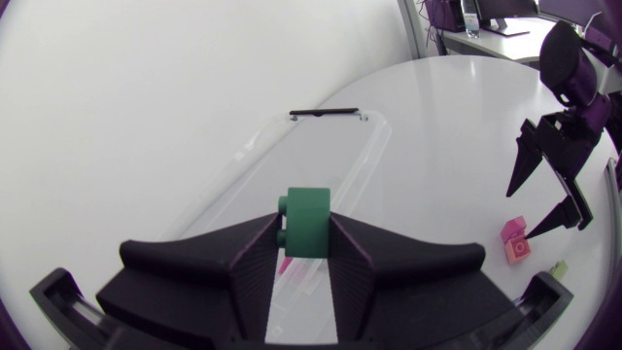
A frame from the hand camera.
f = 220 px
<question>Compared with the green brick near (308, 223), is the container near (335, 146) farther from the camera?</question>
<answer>yes</answer>
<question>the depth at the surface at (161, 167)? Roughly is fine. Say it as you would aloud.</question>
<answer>forty-five centimetres</answer>
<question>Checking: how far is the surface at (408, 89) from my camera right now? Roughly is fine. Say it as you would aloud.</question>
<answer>fifty-eight centimetres</answer>
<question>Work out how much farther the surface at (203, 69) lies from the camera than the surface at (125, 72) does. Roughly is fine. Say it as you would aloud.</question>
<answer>thirteen centimetres</answer>
